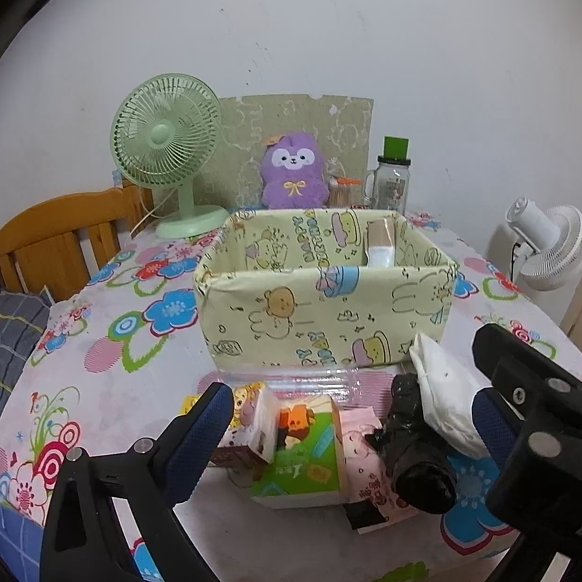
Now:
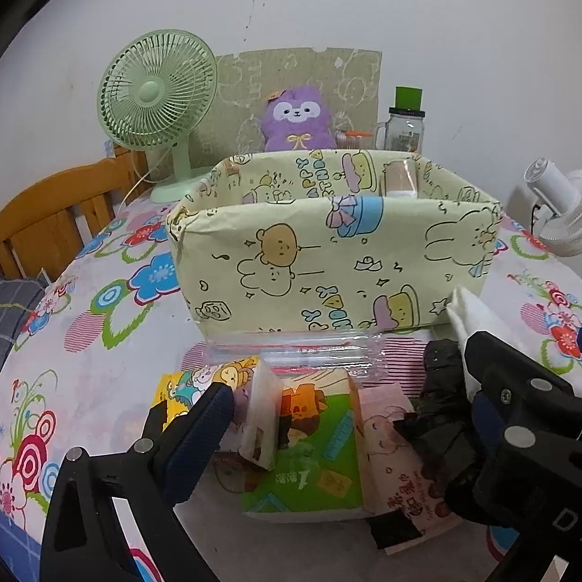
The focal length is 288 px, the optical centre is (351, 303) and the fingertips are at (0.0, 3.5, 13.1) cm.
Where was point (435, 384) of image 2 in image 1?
[398, 408]
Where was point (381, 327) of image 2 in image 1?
[359, 363]
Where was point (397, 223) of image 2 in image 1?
[370, 286]
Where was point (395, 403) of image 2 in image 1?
[367, 422]
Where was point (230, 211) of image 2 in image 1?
[245, 276]
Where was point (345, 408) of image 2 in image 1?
[328, 422]
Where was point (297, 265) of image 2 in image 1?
[294, 316]
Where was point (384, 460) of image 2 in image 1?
[357, 463]
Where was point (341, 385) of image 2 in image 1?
[326, 406]
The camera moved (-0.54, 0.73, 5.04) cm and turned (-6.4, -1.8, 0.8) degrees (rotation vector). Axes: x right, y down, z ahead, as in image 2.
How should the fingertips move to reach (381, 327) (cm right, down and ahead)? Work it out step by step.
Same point in image 1: (359, 363)
Lens distortion: small
Without the rotation = (359, 363) rotated by (6.4, 1.8, -0.8) degrees = (368, 330)
Disparity in x = 368 - 381 = -13 px
Pixels from centre = 368 - 351 = 17 px
Depth = (focal length * move right - pixels from centre * move ahead) / disparity = (288 * (-0.54) - 17 * 5.04) / (-13) = (-155.52 - 85.68) / (-13) = -241.2 / (-13) = 18.6 cm
Right of the camera = (x - centre x) * depth / focal length = (381 - 351) * 18.6 / 288 = 1.9 cm
Down from the camera = (y - centre y) * depth / focal length = (327 - 303) * 18.6 / 288 = 1.6 cm
Offset = (right, down, depth) - fingertips = (1.9, 1.6, 18.6) - (0.0, 3.5, 13.1) = (1.9, -1.9, 5.5) cm
Would the fingertips close on that exact spot? no
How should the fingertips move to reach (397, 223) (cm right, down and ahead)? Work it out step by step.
Same point in image 1: (370, 286)
Lens distortion: too large to triangulate
Estimated depth ~ 14.2 cm
Right of the camera ~ 2.4 cm
Down from the camera ~ -4.1 cm
Offset = (right, down, depth) - fingertips = (2.4, -4.1, 14.2) - (0.0, 3.5, 13.1) = (2.4, -7.6, 1.1) cm
Would the fingertips close on that exact spot? no
